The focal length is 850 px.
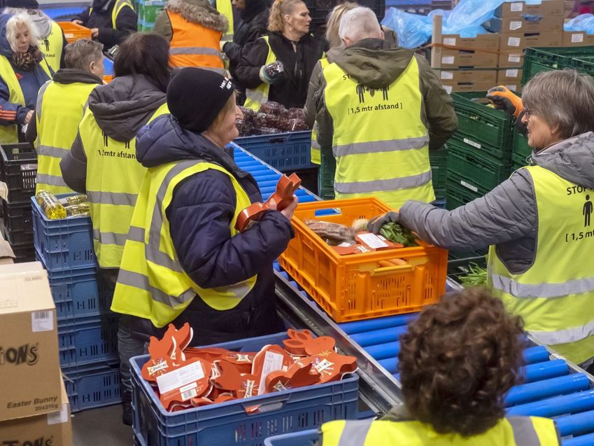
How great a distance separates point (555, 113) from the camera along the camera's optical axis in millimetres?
3079

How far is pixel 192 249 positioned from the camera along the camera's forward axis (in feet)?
9.44

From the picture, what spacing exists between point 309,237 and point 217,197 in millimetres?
512

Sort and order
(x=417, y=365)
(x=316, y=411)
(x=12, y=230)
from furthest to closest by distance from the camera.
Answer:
(x=12, y=230) > (x=316, y=411) > (x=417, y=365)

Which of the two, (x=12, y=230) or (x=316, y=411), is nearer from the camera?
(x=316, y=411)

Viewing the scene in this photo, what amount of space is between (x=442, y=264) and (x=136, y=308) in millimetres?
1223

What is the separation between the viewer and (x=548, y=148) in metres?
3.06

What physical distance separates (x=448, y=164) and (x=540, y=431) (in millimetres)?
4641

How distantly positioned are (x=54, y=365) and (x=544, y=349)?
5.62 ft

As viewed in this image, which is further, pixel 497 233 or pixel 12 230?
pixel 12 230

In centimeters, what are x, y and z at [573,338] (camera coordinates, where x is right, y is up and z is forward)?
(105, -44, 321)

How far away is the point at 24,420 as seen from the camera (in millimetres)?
2788

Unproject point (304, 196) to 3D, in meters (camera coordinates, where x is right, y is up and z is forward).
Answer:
(0.04, 0.14, 4.43)

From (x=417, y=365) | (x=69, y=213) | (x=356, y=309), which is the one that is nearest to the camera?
(x=417, y=365)

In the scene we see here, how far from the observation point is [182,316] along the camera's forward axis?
3.13 metres

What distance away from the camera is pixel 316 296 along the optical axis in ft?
10.8

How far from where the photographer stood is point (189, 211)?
2.90m

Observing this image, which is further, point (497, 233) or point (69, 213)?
point (69, 213)

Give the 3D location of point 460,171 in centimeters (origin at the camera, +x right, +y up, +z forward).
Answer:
(120, 38, 618)

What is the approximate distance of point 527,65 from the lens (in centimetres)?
639

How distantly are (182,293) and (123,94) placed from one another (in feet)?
4.60

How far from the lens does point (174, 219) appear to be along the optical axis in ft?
9.67

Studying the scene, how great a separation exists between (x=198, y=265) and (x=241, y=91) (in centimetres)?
440
